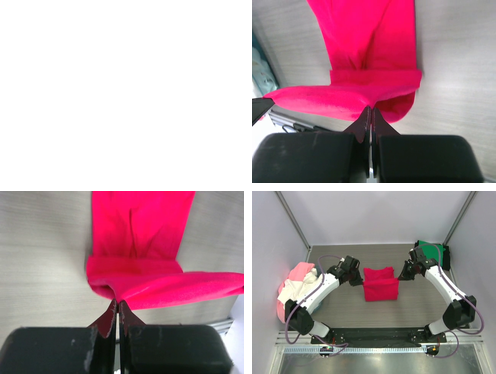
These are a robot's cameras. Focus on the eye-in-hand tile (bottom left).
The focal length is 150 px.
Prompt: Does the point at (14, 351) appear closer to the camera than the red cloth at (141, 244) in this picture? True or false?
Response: True

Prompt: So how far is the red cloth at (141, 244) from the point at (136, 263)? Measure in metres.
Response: About 0.041 m.

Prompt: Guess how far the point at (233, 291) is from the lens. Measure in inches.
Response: I'd say 9.0 in.

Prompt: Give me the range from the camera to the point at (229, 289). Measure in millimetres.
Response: Its depth is about 212 mm.

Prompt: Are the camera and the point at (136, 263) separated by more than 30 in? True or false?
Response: False

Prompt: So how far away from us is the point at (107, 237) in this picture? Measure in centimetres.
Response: Approximately 27.7 cm.

